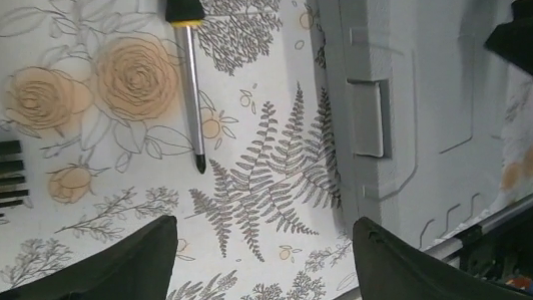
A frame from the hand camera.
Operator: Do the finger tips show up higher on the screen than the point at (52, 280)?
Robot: yes
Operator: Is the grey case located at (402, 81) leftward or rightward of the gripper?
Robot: right
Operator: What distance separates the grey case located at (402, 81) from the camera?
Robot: approximately 19.9 centimetres
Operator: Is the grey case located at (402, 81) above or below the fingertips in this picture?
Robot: above
